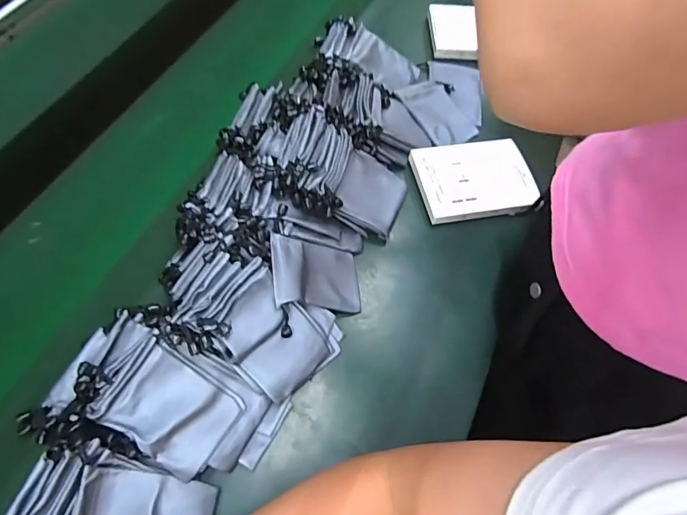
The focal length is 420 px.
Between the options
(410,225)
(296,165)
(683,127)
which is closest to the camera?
(683,127)

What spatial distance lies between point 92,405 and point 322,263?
0.828ft

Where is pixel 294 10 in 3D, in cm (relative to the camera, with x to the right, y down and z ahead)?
(-8.7, -42.2, 72.8)

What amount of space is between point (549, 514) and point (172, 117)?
25.41 inches

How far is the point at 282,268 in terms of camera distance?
41.2cm

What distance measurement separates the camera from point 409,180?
1.800 ft

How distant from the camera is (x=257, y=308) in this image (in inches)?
15.44

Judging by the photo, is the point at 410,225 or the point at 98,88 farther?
the point at 98,88

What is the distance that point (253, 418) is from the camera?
0.374 m

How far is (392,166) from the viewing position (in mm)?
551

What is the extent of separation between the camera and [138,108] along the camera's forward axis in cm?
59.9

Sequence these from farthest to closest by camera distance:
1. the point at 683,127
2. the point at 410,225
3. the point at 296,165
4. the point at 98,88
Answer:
the point at 98,88
the point at 410,225
the point at 296,165
the point at 683,127

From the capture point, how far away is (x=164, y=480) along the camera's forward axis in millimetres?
331

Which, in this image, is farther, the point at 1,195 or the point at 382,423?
the point at 1,195

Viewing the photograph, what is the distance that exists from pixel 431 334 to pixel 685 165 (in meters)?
0.257

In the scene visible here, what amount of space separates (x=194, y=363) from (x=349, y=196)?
0.254m

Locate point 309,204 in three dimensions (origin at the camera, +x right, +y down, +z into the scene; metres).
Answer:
(-0.039, -0.056, 0.454)

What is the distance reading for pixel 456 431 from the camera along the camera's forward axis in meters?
0.409

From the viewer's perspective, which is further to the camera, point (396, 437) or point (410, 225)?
point (410, 225)

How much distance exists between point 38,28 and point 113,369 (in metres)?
0.618

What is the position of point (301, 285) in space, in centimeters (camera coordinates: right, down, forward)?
(-4.4, 2.9, 41.6)

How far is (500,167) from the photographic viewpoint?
1.822 ft

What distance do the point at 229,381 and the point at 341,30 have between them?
19.38 inches
